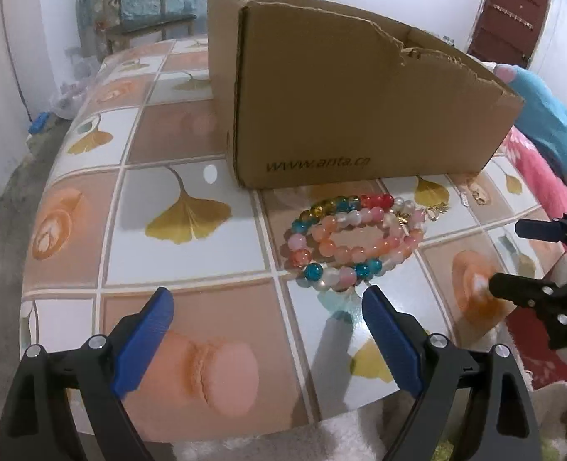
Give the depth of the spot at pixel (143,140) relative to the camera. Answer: 17.7 cm
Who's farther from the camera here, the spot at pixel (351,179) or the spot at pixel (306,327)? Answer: The spot at pixel (351,179)
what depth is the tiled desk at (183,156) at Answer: 17.2 cm
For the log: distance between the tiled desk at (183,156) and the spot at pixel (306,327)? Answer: 14.3 cm
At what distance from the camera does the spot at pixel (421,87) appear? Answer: 11.9 cm
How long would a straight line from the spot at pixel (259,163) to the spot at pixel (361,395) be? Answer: 13.5 cm
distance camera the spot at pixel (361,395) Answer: 10.0 cm
